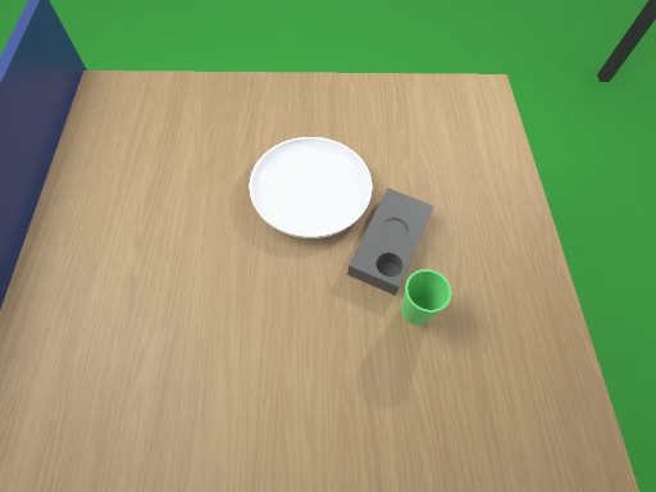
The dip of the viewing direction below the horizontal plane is 61 degrees.
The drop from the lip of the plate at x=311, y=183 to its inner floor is 1.1 in.
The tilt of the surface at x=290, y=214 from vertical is 88 degrees.
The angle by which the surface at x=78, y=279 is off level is 0 degrees.
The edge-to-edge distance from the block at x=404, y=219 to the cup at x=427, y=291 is 0.5 in.
